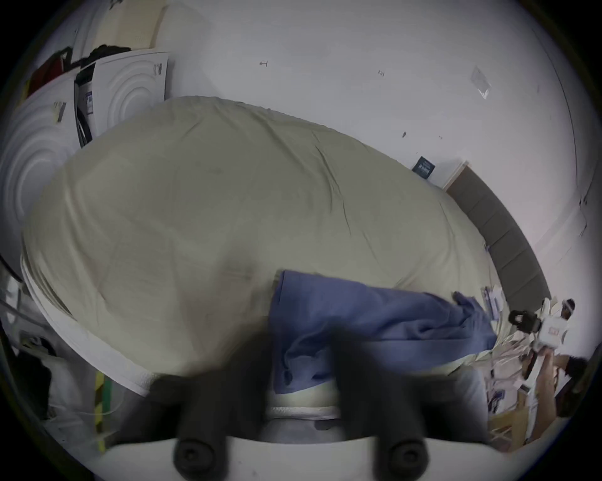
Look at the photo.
**Question:** How distant is the surface at [414, 193] from the surface at [251, 227]?
**Answer:** Approx. 73.4 cm.

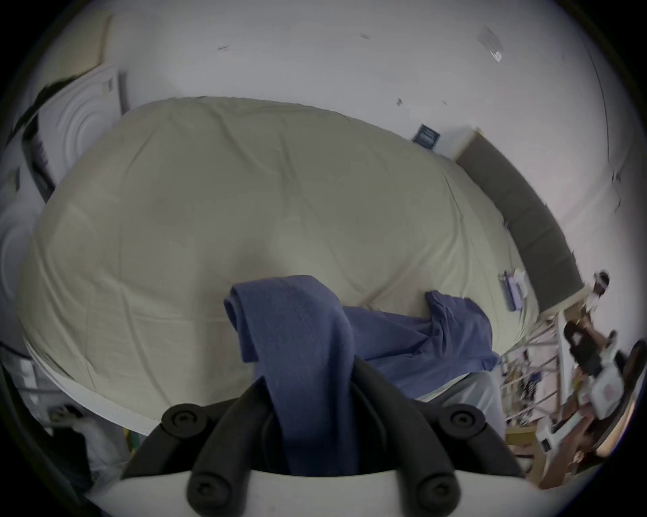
**Question:** How distant is the surface at [324, 232] from the surface at [404, 300]?
**Answer:** Approx. 19.1 cm.

